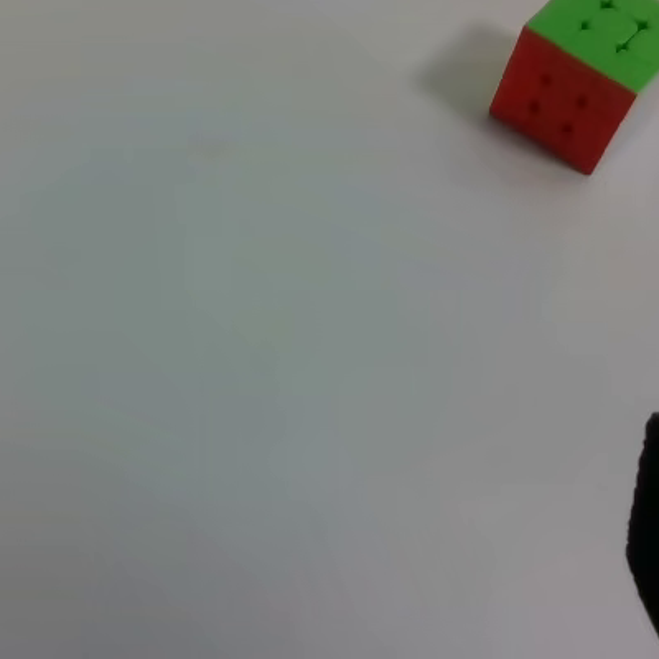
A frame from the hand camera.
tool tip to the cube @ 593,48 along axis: 12 in
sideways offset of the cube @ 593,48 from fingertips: 6 in right
